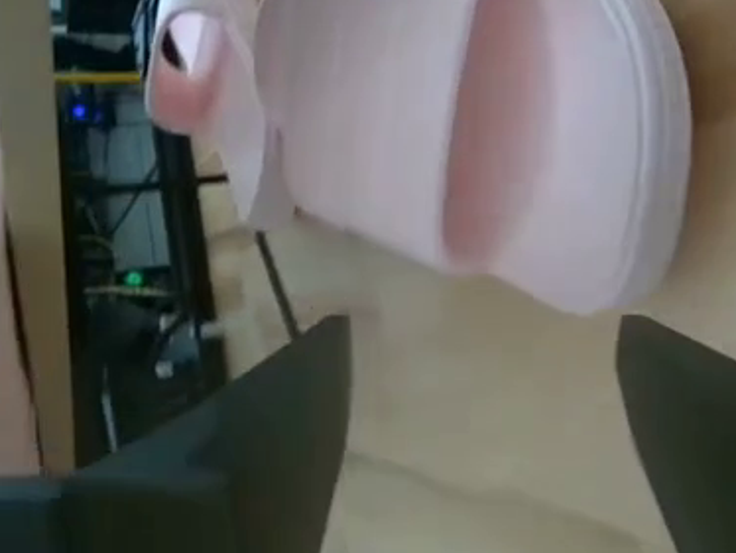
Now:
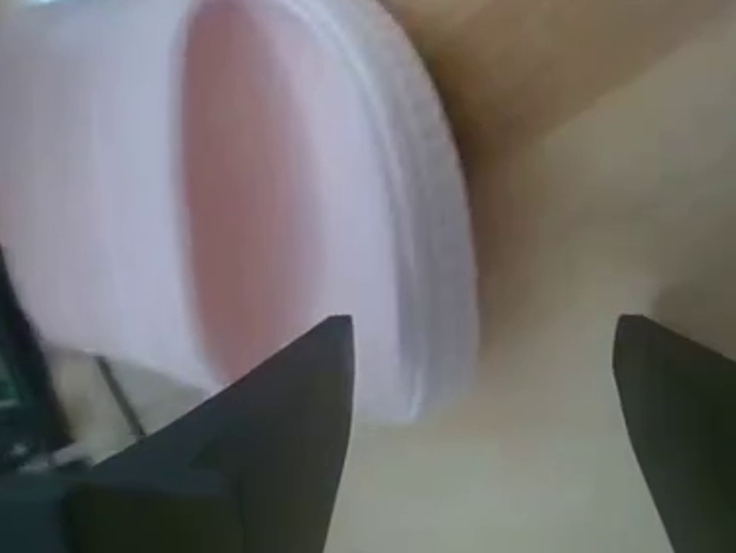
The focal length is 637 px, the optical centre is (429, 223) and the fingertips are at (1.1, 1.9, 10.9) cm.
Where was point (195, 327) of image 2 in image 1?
[440, 210]
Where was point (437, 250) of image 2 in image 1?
[663, 179]
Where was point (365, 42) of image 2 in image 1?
[633, 3]
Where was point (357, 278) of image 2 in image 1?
[577, 189]
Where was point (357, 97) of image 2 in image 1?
[624, 46]
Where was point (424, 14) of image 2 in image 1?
out of view
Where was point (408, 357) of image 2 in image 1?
[622, 257]
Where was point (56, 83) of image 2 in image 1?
out of view
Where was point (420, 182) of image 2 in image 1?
[662, 121]
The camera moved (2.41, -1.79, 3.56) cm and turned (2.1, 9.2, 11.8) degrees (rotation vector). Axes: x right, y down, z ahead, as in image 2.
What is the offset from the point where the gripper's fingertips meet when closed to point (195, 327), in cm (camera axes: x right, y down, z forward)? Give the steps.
In image 1: (440, 210)
Lens distortion: small
Corrected for the turn = (440, 210) rotated by (-2.1, -9.2, -11.8) degrees = (337, 242)
Parallax in x = 337 - 195 = 142 px
Pixels from centre = 337 - 429 = -92 px
Depth = (focal length * move right - pixels from centre * move ahead) / parallax = (637 * 2.41 - (-92) * 3.56) / 142 = (1535.17 - (-327.52)) / 142 = 1862.69 / 142 = 13.1 cm
Right of the camera = (x - centre x) * depth / focal length = (195 - 429) * 13.1 / 637 = -4.8 cm
Down from the camera = (y - centre y) * depth / focal length = (327 - 223) * 13.1 / 637 = 2.1 cm
Offset = (right, down, depth) - fingertips = (-4.8, 2.1, 13.1) - (1.1, 1.9, 10.9) = (-5.9, 0.2, 2.2) cm
If I closed now, would that point be between the fingertips? no
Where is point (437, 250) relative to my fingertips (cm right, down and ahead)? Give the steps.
In image 1: (663, 179)
Lens distortion: small
Corrected for the turn = (663, 179) rotated by (-2.1, -9.2, -11.8) degrees = (542, 169)
Parallax in x = 542 - 437 = 105 px
Pixels from centre = 542 - 429 = 113 px
Depth = (focal length * move right - pixels from centre * move ahead) / parallax = (637 * 2.41 - 113 * 3.56) / 105 = (1535.17 - 402.28) / 105 = 1132.89 / 105 = 10.8 cm
Right of the camera = (x - centre x) * depth / focal length = (437 - 429) * 10.8 / 637 = 0.1 cm
Down from the camera = (y - centre y) * depth / focal length = (250 - 223) * 10.8 / 637 = 0.5 cm
Offset = (right, down, depth) - fingertips = (0.1, 0.5, 10.8) - (1.1, 1.9, 10.9) = (-1.0, -1.4, -0.1) cm
If I closed now, would that point be between the fingertips? maybe
